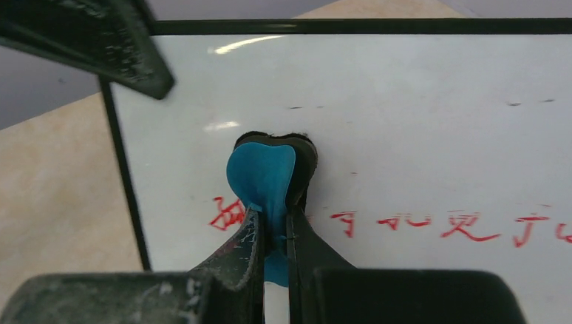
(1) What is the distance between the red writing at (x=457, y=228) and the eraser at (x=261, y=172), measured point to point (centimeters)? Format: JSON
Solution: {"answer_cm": 10}
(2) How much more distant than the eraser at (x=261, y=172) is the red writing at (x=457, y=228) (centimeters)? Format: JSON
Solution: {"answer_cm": 2}
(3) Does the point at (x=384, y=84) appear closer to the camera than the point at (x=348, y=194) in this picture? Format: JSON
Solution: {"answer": true}
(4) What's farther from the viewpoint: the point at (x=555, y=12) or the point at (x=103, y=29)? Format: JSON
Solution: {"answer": "point at (x=555, y=12)"}
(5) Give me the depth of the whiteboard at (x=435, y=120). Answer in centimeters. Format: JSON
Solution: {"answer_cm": 13}
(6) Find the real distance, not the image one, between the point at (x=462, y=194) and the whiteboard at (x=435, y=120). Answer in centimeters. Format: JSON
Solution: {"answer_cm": 4}
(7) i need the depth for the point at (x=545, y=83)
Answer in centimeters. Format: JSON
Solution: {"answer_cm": 12}
